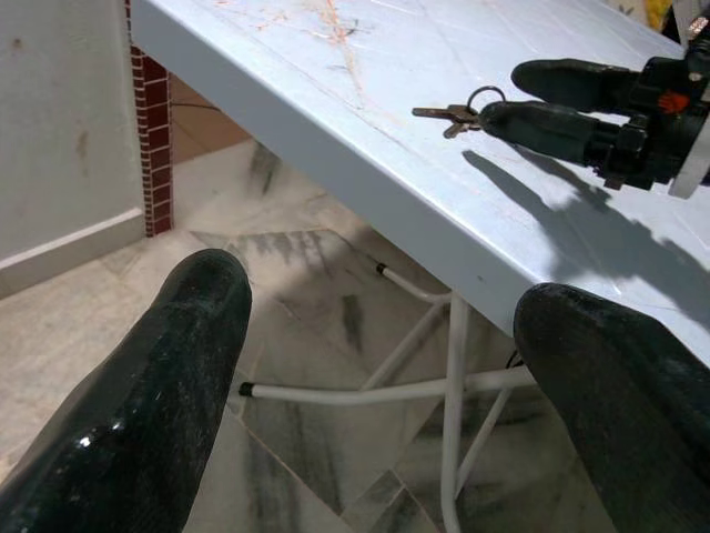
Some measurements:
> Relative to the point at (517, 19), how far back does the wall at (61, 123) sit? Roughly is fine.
23 cm
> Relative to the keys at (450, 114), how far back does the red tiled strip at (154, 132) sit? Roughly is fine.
57 cm
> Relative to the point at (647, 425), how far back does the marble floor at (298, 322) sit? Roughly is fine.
95 cm
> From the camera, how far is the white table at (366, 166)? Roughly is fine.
26 cm
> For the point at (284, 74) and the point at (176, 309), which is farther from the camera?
The point at (284, 74)
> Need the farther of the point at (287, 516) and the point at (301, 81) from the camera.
The point at (287, 516)
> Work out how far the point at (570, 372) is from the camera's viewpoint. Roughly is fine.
8 cm
